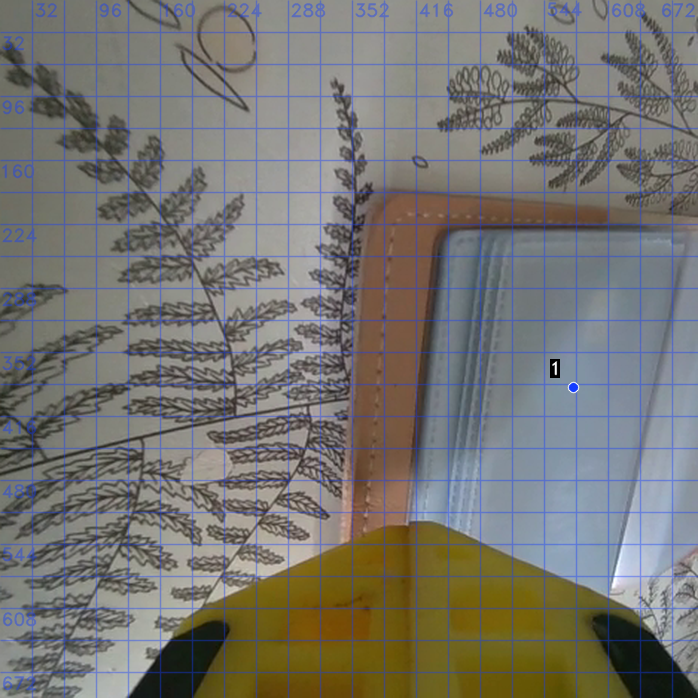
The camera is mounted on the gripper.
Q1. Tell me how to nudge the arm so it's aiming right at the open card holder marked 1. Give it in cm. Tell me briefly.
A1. It needs 3.2 centimetres to the right and 1.4 centimetres up.

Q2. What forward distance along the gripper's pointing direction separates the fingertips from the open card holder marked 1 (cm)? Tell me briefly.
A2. The open card holder marked 1 is 2.8 centimetres ahead.

